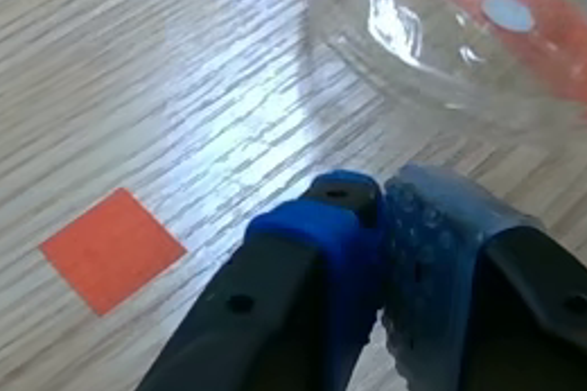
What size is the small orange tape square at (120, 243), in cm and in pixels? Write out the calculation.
Actual span ~ 1.9 cm
Endpoints: (69, 282), (154, 219)
Span in the image = sqrt((154 - 69)**2 + (282 - 219)**2) = 106 px
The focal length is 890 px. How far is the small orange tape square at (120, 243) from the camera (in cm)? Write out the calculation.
Distance = focal length * actual span / span in the image = 890 * 1.9 / 106 = 16.0 cm
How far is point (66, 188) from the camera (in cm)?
17.2
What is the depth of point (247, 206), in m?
0.170
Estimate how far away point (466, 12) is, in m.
0.195
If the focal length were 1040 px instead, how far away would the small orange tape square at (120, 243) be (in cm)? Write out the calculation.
Distance = focal length * actual span / span in the image = 1040 * 1.9 / 106 = 18.6 cm
